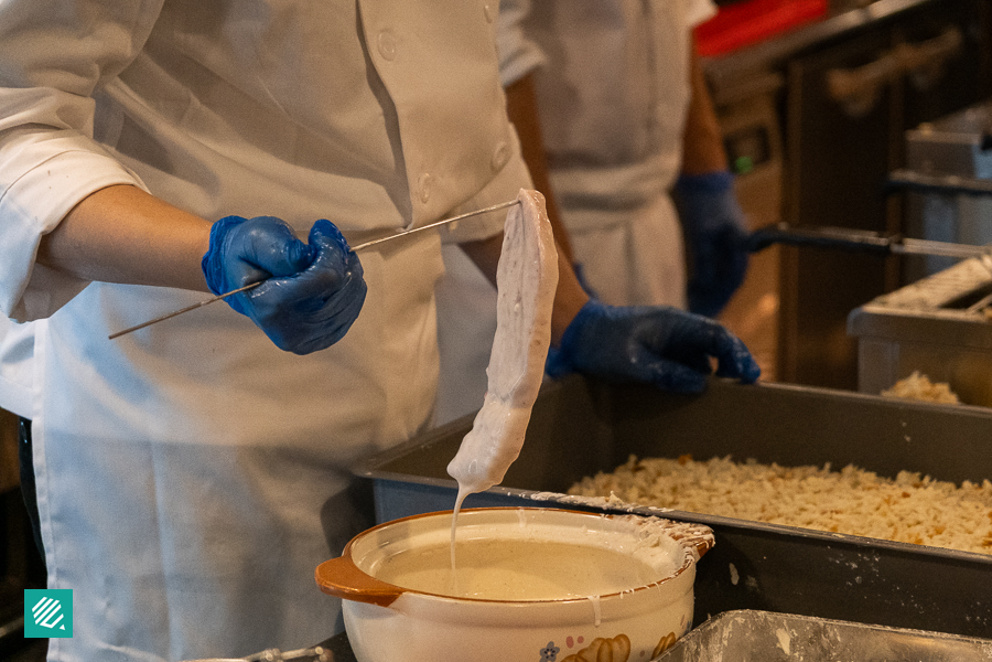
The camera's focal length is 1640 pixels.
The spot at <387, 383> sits 1.43 meters from the camera.
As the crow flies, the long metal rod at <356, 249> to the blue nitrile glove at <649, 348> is 0.48 meters.
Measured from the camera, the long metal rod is 1.21 meters away.
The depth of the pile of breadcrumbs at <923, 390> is 1.63 meters.
